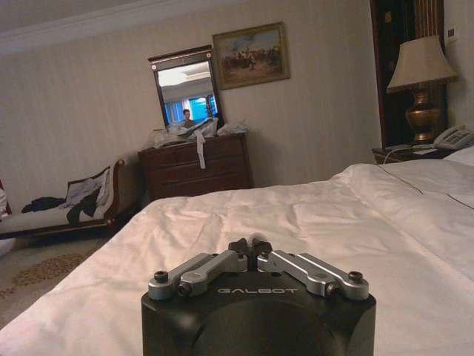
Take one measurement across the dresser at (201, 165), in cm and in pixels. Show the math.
Actual size ≈ 117.4 cm
Edge pixels: (142, 174), (248, 159)
Size in pixels = √((248 - 142)² + (174 - 159)²) = 107 px
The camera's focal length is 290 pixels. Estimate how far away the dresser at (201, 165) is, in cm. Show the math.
Distance from the camera = focal length · actual size / size in pixels = 290 · 117.4 / 107 = 318.2 cm
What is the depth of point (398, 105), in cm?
316.7
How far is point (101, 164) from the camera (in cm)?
373.6
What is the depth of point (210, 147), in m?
3.092
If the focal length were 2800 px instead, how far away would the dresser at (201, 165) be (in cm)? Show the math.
Distance from the camera = focal length · actual size / size in pixels = 2800 · 117.4 / 107 = 3072.1 cm
